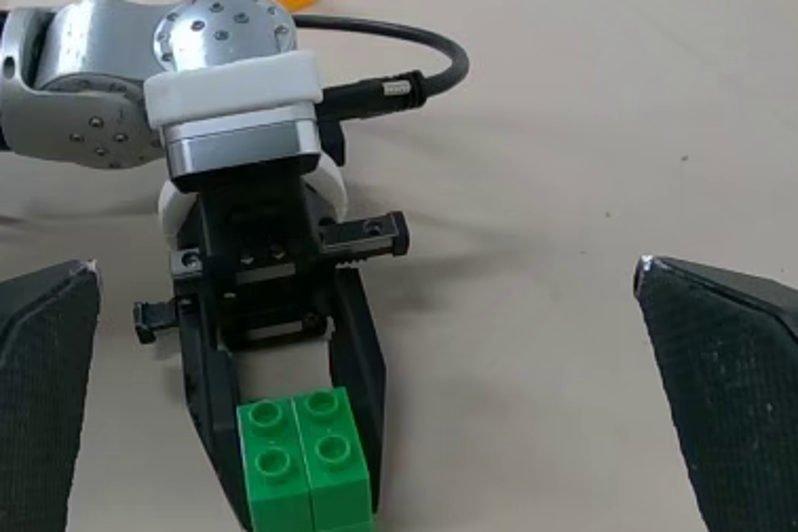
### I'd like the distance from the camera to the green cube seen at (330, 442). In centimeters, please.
22.5

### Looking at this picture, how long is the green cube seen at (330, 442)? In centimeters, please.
3.7

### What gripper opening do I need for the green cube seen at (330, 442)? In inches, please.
0.6

